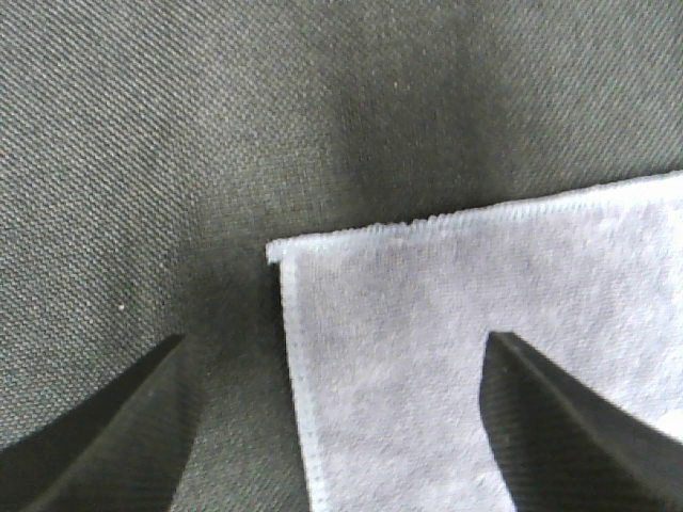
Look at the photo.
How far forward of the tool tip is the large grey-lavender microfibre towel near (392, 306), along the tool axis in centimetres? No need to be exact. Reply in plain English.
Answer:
4cm.
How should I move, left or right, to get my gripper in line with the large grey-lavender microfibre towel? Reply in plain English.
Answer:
From what I can see, right.
